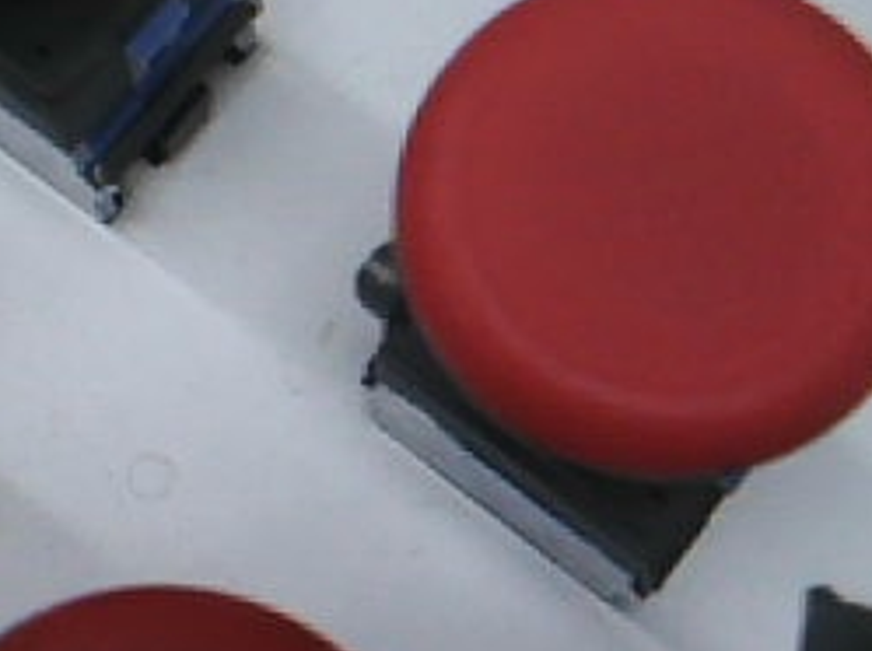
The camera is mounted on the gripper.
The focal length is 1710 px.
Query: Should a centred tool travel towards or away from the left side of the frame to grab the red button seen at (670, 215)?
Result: away from
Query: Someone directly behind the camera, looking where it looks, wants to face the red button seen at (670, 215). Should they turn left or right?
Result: right
